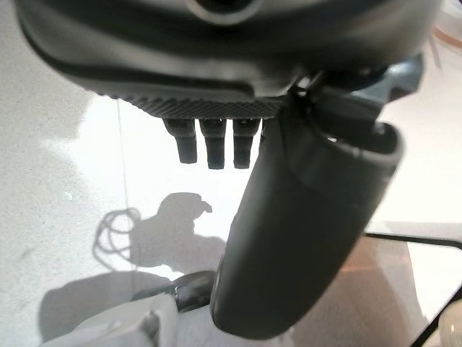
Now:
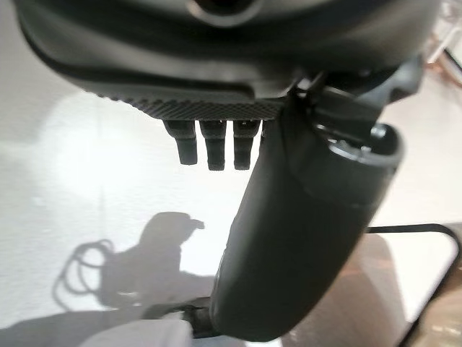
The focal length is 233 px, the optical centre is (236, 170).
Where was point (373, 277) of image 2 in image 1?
[388, 274]
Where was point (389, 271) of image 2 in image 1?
[405, 268]
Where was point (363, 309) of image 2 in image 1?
[376, 304]
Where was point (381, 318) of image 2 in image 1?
[394, 313]
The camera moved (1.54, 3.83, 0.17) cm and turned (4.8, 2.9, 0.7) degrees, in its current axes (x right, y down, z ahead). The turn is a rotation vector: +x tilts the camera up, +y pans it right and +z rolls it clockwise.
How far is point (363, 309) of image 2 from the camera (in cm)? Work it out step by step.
Match in image 1: (376, 304)
Lens distortion: small
Without the rotation = (376, 304) rotated by (-4.8, -2.9, -0.7) degrees = (369, 325)
Disparity in y = 325 - 309 = 16 px
Pixels from centre = 325 - 170 = 155 px
Depth = (focal length * move down - pixels from centre * move ahead) / disparity = (233 * 3.83 - 155 * 0.17) / 16 = (892.39 - 26.35) / 16 = 866.04 / 16 = 54.1 cm
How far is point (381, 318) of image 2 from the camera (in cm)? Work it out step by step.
Match in image 1: (394, 313)
Lens distortion: small
Without the rotation = (394, 313) rotated by (-4.8, -2.9, -0.7) degrees = (387, 334)
Disparity in y = 334 - 318 = 16 px
Pixels from centre = 334 - 170 = 164 px
Depth = (focal length * move down - pixels from centre * move ahead) / disparity = (233 * 3.83 - 164 * 0.17) / 16 = (892.39 - 27.88) / 16 = 864.51 / 16 = 54.0 cm
